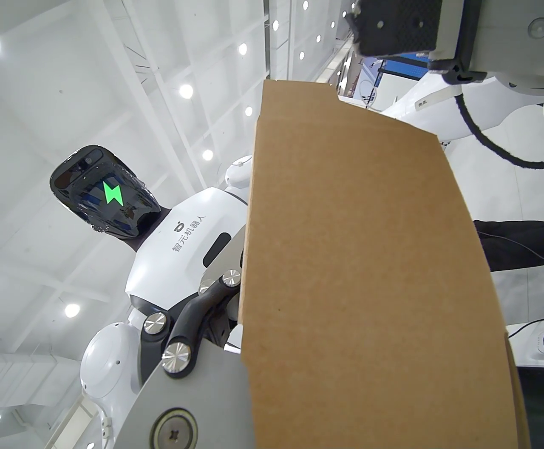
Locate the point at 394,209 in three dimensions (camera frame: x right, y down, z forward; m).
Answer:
(0.048, -0.002, 0.073)

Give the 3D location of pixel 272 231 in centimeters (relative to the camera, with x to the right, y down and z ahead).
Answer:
(0.3, 0.5, 6.7)

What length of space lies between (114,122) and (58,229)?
200.3 centimetres

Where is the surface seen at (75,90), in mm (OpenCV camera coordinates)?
(-2622, -1760, 2687)

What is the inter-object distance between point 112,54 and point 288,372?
13.331 feet

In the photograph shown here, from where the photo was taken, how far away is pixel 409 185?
0.078m

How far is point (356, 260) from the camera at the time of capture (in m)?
0.062

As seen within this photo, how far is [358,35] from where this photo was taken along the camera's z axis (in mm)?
83

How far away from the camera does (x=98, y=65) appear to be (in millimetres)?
2730

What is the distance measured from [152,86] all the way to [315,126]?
423.2 centimetres

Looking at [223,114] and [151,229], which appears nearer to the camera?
[151,229]

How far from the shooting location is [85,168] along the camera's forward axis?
40.8 centimetres

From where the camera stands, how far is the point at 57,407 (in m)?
3.711

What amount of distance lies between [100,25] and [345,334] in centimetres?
408.5

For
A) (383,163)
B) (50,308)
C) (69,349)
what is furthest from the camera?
(69,349)

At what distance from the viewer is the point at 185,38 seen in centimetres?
328.0

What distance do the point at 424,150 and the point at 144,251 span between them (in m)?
0.425

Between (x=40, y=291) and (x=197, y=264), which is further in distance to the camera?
(x=40, y=291)

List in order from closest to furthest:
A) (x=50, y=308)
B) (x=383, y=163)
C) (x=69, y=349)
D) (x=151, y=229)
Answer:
(x=383, y=163) → (x=151, y=229) → (x=50, y=308) → (x=69, y=349)

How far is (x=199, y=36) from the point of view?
11.189ft

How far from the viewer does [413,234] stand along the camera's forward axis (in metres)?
0.068

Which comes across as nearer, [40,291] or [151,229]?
[151,229]

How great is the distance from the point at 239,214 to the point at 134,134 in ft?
13.040
